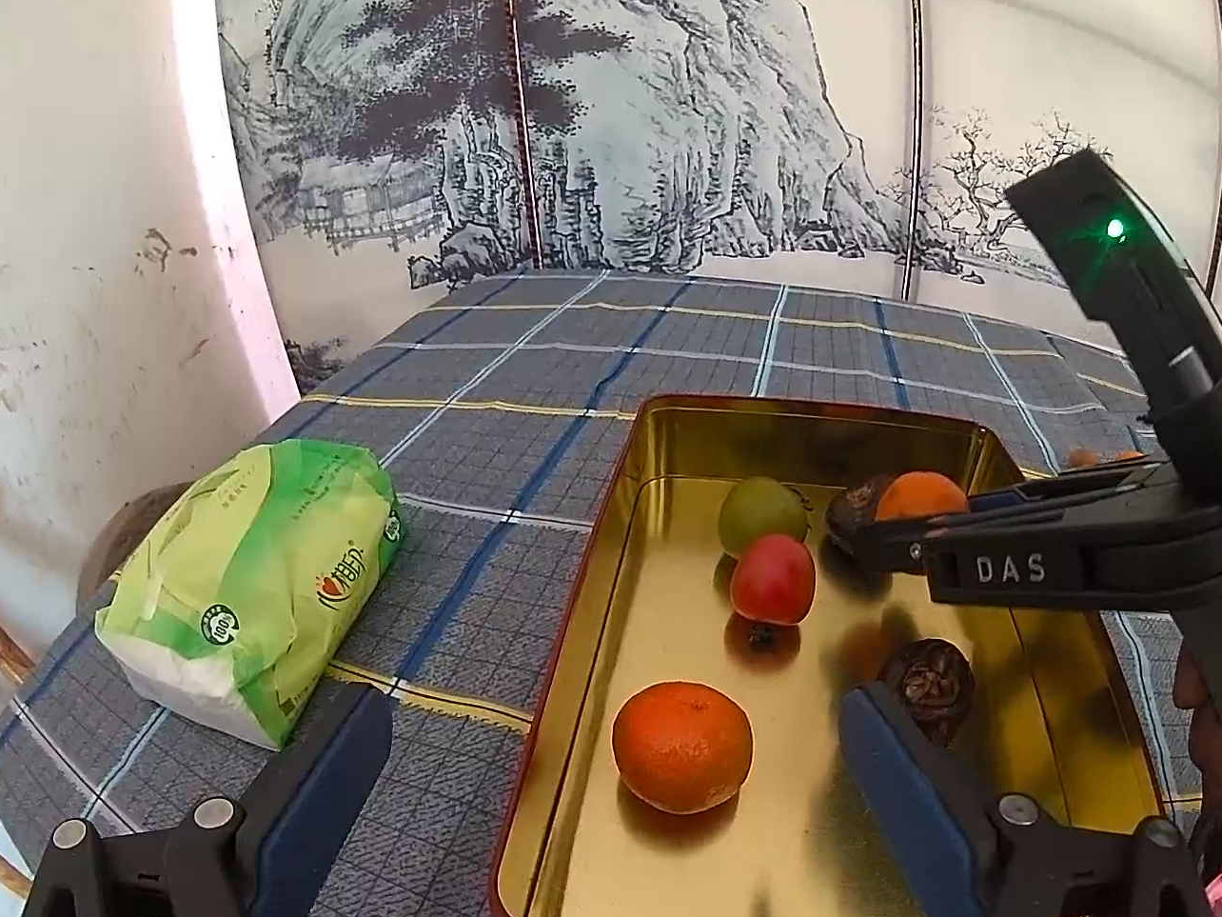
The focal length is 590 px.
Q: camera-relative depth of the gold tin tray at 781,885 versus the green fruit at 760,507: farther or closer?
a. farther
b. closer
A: b.
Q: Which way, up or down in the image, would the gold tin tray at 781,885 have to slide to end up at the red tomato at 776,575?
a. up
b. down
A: a.
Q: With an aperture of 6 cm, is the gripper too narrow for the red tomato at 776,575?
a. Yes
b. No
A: b.
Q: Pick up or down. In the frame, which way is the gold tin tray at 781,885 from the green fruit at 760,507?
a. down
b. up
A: a.
